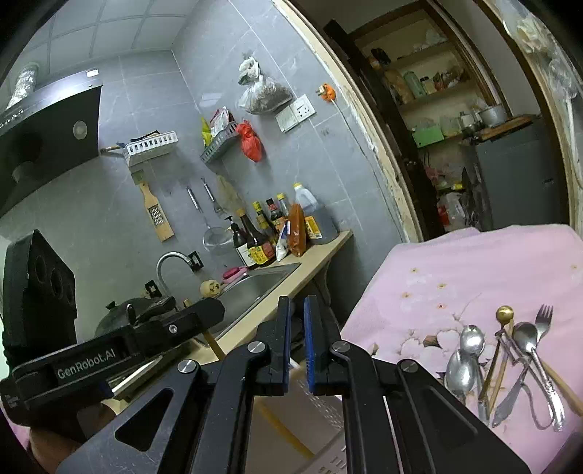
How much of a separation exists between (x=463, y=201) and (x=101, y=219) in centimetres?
211.7

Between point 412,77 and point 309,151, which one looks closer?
point 309,151

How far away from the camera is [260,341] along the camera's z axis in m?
0.081

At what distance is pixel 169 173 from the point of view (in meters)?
0.903

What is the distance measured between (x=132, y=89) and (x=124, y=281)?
1.013 metres

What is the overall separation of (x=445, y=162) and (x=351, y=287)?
1462 mm

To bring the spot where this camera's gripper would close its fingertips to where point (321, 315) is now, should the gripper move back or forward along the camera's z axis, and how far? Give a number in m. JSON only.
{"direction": "back", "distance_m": 0.031}

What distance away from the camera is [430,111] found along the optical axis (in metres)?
1.361

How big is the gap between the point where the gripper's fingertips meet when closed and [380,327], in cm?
25.2

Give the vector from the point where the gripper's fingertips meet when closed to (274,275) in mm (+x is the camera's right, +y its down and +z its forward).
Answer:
(-71, 72, 701)

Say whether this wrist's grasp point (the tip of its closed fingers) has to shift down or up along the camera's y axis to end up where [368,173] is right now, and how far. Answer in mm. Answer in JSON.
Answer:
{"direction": "up", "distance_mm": 285}

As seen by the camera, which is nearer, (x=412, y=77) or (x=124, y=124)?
(x=124, y=124)

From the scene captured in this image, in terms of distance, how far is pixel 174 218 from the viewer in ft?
2.954

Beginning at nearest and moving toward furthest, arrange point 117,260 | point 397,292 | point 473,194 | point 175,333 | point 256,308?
1. point 175,333
2. point 397,292
3. point 256,308
4. point 117,260
5. point 473,194

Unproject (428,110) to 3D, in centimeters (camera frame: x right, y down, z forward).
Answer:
(114.2, -114.2, 137.0)

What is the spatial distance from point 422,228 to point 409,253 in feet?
1.348

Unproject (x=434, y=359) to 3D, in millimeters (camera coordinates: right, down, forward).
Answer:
(176, 141, 211)

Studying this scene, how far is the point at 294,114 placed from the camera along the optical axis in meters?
0.746

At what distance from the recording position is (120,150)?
2.385 feet

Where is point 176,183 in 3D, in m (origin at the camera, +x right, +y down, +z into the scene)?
(-0.546, -0.292, 0.927)

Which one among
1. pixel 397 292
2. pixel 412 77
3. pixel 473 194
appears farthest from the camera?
pixel 412 77

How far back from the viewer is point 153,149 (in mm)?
764

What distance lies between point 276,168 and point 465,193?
4.548ft

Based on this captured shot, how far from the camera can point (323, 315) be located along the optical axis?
9.9cm

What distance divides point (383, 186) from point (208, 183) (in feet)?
2.676

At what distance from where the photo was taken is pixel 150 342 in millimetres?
86

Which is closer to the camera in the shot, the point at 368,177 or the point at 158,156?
the point at 368,177
